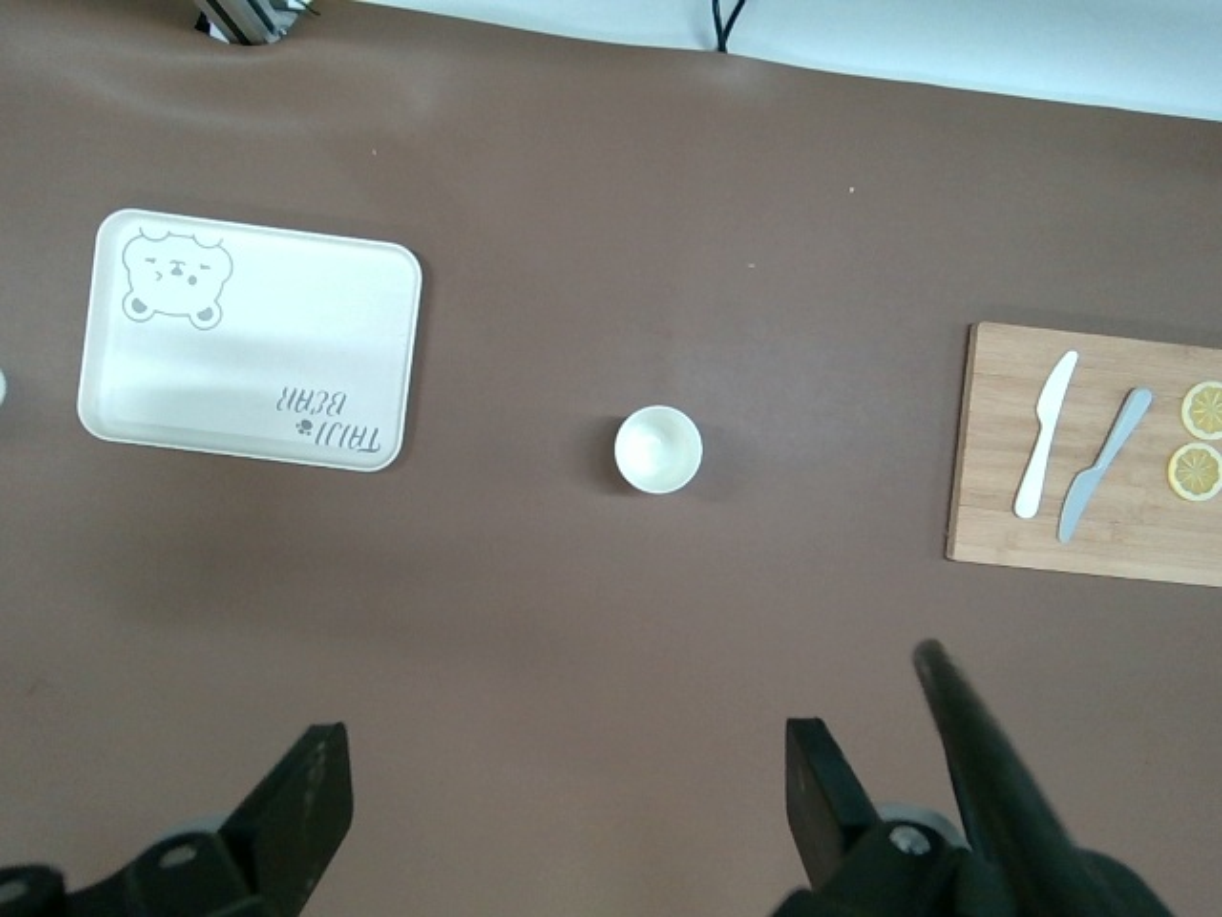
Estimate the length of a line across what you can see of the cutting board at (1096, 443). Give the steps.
Physical span ≈ 23.8 cm
Opposite edges: (1083, 572), (1108, 336)
Apparent span = √((1108 - 1083)² + (572 - 336)²) = 237 px
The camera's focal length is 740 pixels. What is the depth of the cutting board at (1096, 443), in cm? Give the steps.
Distance = focal length × physical span / apparent span = 740 × 23.8 / 237 = 74.3 cm
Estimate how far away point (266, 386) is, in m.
0.713
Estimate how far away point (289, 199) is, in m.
0.714
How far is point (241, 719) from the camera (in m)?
0.719
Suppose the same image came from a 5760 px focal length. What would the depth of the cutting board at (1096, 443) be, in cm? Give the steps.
Distance = focal length × physical span / apparent span = 5760 × 23.8 / 237 = 578.4 cm
